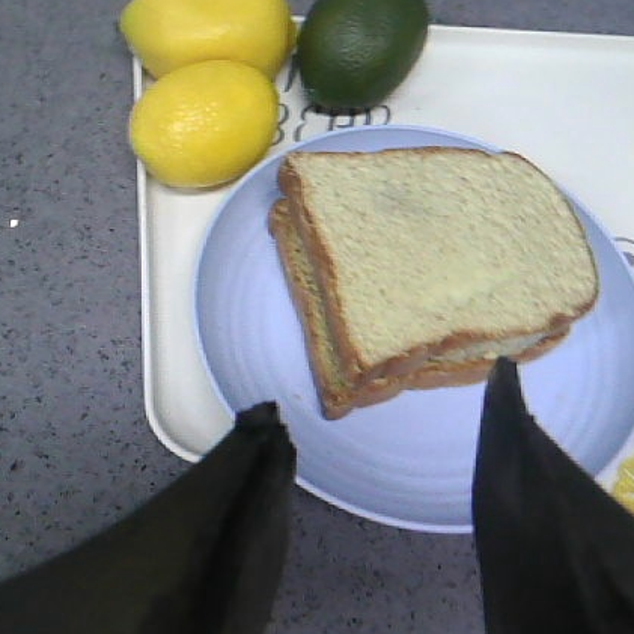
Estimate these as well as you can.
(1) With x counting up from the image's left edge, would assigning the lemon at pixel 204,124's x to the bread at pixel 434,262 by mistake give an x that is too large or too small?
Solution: too small
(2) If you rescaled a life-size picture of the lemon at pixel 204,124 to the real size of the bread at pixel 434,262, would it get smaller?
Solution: no
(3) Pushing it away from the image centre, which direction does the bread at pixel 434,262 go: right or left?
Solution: right
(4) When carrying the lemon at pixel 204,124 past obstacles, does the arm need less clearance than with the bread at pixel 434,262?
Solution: yes
